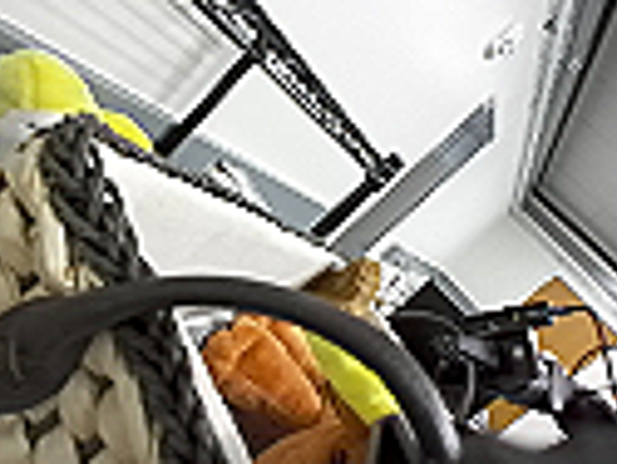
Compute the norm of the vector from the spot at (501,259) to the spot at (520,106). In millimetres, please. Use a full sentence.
Taking depth into account, the spot at (501,259) and the spot at (520,106) are 2285 millimetres apart.
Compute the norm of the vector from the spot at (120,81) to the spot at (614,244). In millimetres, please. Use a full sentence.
Taking depth into account, the spot at (120,81) and the spot at (614,244) are 4059 millimetres apart.
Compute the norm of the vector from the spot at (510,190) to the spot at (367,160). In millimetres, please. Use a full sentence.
Taking depth into account, the spot at (510,190) and the spot at (367,160) are 3055 millimetres apart.
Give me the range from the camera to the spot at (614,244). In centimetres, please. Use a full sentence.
The estimated depth of the spot at (614,244) from the camera is 357.1 centimetres.
